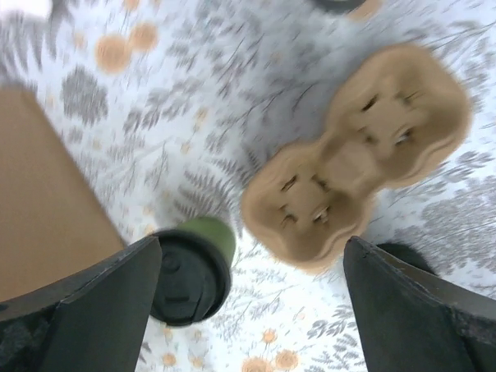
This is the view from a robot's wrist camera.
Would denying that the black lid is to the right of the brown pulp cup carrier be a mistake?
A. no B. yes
A
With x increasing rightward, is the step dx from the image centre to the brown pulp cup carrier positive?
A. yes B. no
A
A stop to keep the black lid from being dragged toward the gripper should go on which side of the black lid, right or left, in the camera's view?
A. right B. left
A
